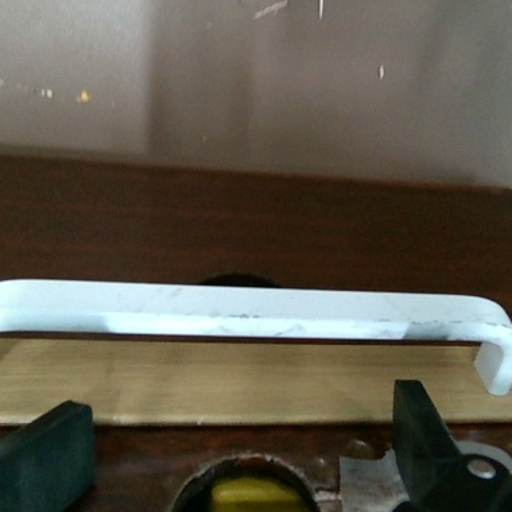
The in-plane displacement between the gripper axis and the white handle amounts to 0.059 m to the left and 0.036 m up.
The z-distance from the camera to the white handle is 0.135 m.
